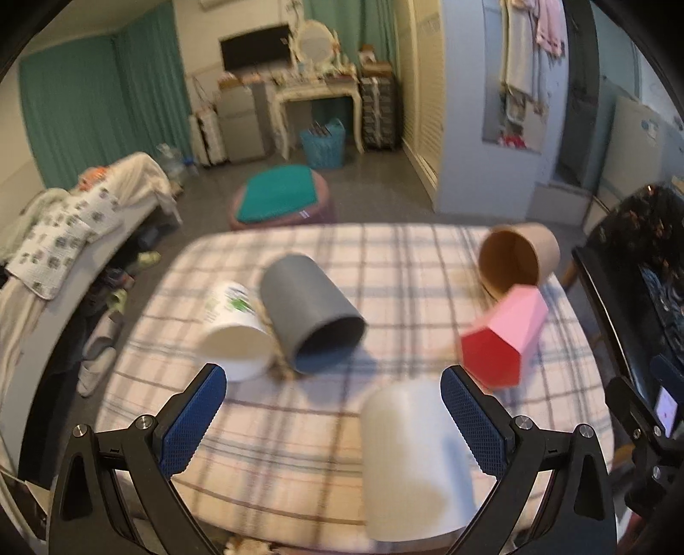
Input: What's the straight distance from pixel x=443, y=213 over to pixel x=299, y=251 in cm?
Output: 123.4
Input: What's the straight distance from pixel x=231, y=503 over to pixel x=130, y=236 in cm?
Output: 186.4
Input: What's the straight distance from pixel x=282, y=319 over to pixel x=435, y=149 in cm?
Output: 147.6
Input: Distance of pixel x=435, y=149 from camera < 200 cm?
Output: yes
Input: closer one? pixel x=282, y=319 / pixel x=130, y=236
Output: pixel x=282, y=319
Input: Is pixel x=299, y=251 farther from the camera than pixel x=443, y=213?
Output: no
